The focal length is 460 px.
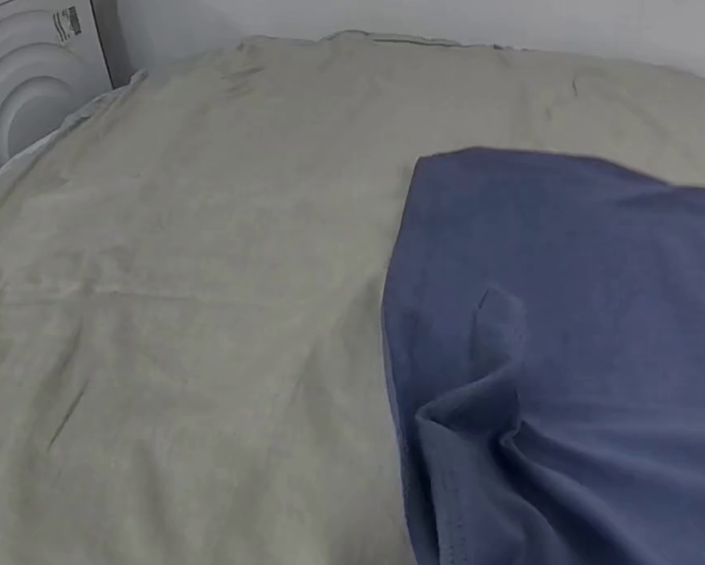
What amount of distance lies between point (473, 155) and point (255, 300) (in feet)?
0.65

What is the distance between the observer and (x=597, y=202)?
282 mm

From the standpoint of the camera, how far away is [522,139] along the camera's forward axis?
0.38m

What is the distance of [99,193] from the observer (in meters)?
0.43

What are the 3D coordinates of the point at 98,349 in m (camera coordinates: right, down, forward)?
(-0.150, 0.030, 0.250)

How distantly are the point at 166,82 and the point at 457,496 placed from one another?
884 mm

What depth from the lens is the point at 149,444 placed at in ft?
0.64

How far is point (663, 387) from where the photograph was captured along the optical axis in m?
0.17

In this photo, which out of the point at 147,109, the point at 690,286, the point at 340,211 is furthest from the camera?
the point at 147,109

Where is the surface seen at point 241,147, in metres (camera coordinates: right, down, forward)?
(-0.109, -0.130, 0.438)

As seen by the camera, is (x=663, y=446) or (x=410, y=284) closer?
(x=663, y=446)

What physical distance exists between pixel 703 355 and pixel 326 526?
0.19 metres

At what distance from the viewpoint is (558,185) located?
300mm

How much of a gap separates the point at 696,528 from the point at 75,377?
0.31 m

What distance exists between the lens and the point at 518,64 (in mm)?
646

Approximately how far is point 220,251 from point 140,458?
145mm

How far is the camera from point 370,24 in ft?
3.14

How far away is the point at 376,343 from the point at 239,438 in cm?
7.6

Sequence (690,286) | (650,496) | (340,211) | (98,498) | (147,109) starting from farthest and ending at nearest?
(147,109), (340,211), (690,286), (98,498), (650,496)

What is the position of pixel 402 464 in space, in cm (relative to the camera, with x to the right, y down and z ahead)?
(1.7, 6.7, 16.2)

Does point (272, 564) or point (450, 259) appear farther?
point (450, 259)

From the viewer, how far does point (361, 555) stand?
14.2 cm
